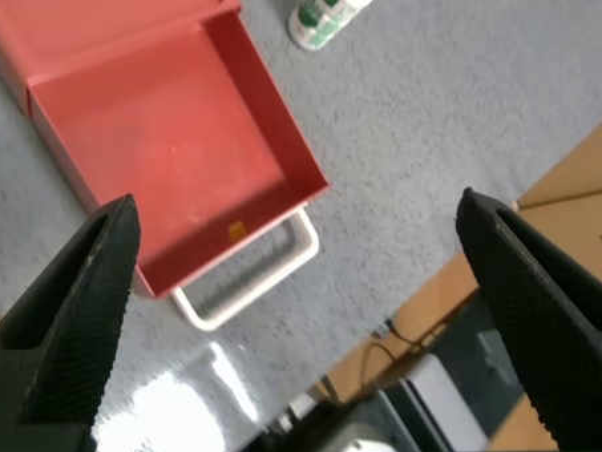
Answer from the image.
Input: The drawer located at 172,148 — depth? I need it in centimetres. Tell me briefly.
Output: Approximately 39.5 cm.
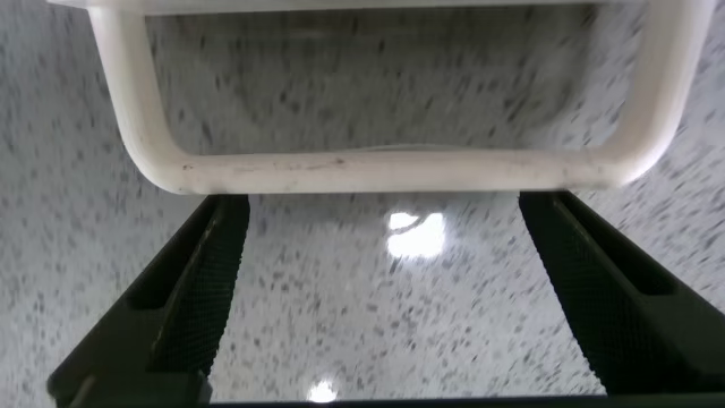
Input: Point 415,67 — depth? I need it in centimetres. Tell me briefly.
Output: Approximately 12.8 cm.
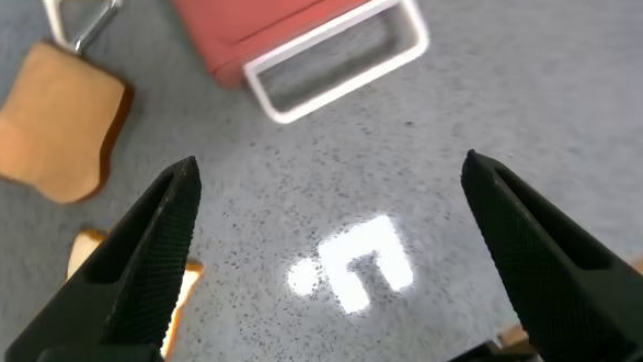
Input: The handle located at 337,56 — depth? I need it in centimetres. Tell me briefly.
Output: Approximately 33.0 cm.
